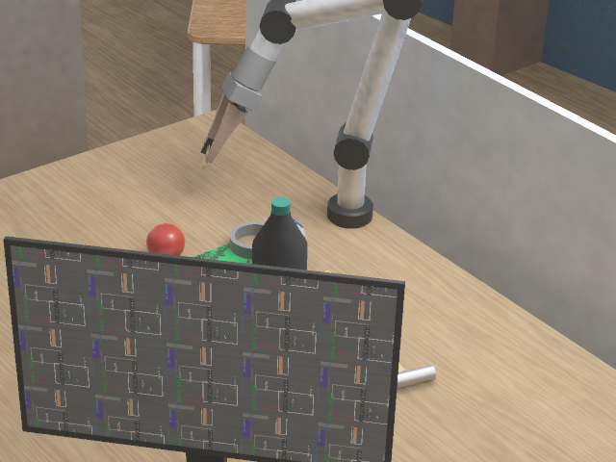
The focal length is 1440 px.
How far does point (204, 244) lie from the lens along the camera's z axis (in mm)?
2705

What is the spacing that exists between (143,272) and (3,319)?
69.0 centimetres

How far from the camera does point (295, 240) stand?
7.385 ft

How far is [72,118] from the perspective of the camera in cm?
435.8

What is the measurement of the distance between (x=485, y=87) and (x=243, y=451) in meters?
0.896

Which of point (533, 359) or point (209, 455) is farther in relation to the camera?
point (533, 359)

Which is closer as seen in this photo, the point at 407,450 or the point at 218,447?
the point at 218,447

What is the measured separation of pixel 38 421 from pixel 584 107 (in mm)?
3183

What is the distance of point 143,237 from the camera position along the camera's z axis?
272.2 cm

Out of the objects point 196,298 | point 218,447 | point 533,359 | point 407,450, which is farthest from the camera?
point 533,359

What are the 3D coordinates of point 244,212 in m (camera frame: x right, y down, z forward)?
(-0.123, -0.037, 2.809)

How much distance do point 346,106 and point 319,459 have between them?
1.095m

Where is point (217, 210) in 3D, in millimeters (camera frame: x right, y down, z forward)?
(-178, -41, 2812)

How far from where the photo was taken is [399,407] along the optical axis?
2.314 meters

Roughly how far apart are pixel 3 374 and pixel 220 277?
65.0cm

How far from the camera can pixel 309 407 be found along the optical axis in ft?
6.412

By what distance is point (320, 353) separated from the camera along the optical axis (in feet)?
6.245

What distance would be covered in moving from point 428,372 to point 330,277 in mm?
573

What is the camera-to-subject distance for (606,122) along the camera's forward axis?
4.769 m

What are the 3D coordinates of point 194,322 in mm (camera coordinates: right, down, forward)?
(-150, 122, 1910)

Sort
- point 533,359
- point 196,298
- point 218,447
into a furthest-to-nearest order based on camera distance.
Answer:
point 533,359, point 218,447, point 196,298

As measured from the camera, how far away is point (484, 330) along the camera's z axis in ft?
8.198
